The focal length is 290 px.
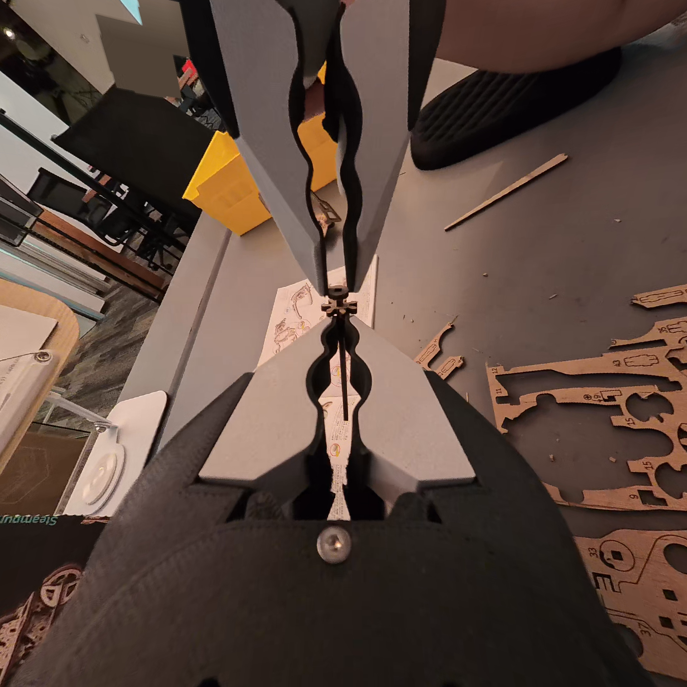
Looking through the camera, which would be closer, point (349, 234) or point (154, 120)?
point (349, 234)

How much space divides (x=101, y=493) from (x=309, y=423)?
1.433 ft

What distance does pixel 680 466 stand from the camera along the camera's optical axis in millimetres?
128

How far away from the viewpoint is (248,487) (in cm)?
6.3

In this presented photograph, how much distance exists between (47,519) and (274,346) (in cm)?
23.0

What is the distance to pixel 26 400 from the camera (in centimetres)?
27.0

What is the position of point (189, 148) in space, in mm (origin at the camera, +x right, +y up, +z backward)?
(-506, 638, -944)

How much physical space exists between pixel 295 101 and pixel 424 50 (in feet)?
0.159

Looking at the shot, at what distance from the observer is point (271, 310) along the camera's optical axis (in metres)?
0.366

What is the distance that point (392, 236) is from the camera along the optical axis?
30.7cm

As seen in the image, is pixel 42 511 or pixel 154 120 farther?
pixel 42 511

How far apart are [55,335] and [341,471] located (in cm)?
34.5

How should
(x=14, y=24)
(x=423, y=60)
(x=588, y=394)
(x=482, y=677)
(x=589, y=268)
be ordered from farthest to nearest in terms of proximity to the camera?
(x=14, y=24) → (x=589, y=268) → (x=588, y=394) → (x=423, y=60) → (x=482, y=677)

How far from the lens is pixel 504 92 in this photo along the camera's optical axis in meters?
0.286

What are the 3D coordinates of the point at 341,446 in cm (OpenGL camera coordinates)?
(-0.2, -7.4, -20.8)

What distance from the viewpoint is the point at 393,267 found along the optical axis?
28.6 centimetres

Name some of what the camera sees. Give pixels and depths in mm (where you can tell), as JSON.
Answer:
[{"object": "yellow bin", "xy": [223, 189], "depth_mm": 438}, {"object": "small gear", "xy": [338, 307], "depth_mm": 134}, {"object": "table", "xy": [520, 260], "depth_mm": 218}, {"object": "wood strip", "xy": [505, 191], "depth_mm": 250}, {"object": "thin axle", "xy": [344, 375]}]

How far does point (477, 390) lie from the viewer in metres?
0.192
